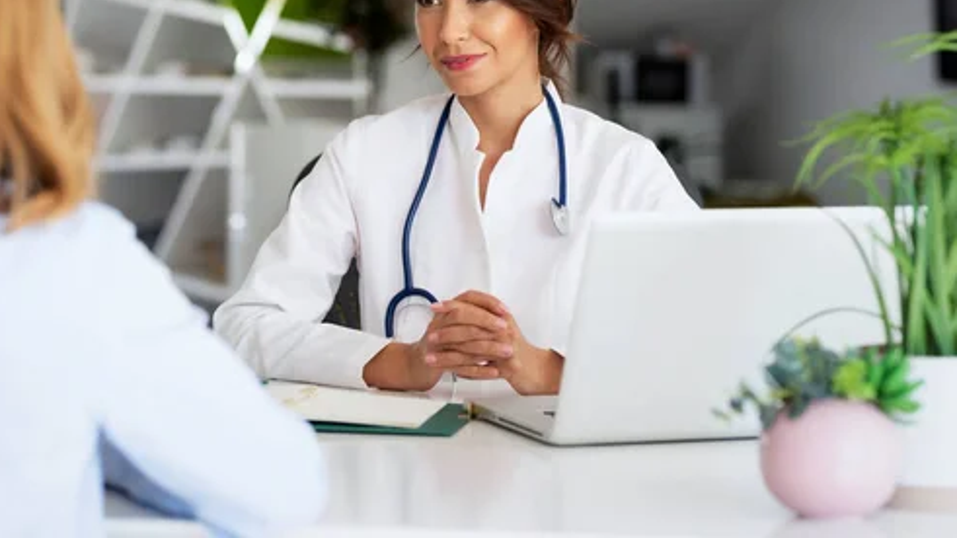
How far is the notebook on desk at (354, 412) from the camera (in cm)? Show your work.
Opposite edges: (269, 394), (470, 415)
True size ≈ 23.1 cm
Size in pixels = √((470 − 269)² + (415 − 394)²) = 202 px
Focal length ≈ 1530 px
Distance from the camera = focal length × true size / size in pixels = 1530 × 23.1 / 202 = 175.0 cm
